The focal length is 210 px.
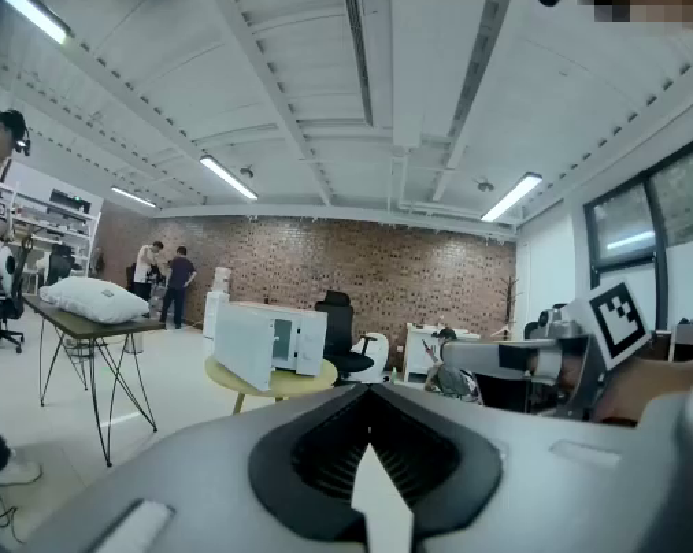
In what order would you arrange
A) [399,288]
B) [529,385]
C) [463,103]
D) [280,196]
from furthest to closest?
[280,196] > [399,288] > [463,103] > [529,385]

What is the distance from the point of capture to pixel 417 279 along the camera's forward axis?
334.4 centimetres

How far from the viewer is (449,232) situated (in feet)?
11.018

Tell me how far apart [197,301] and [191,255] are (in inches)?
44.78

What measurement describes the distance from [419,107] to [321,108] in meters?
1.142

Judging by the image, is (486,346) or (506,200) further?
(506,200)

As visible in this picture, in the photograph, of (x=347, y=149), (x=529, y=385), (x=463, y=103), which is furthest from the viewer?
(x=347, y=149)

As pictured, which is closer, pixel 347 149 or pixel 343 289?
pixel 347 149

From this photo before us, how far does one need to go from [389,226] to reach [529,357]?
364.8 centimetres

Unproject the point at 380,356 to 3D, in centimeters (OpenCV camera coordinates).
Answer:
(45.7, 113.4, 275.6)

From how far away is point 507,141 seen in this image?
1676 millimetres

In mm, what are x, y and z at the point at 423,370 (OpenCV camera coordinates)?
(1118, 1391, 2724)

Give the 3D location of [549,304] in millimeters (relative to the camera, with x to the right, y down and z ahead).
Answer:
(2854, 368, 2085)

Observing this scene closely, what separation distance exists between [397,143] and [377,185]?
4.875ft

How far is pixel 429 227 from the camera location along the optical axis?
344.1 centimetres

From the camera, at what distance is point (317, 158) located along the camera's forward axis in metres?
2.638

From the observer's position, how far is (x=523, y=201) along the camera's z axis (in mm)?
2575

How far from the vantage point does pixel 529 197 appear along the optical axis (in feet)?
7.945

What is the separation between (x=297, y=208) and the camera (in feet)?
12.922

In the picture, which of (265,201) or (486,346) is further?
(265,201)

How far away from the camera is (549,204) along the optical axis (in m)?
2.082

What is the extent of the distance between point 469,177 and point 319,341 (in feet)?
9.827

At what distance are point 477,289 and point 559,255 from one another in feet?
4.679
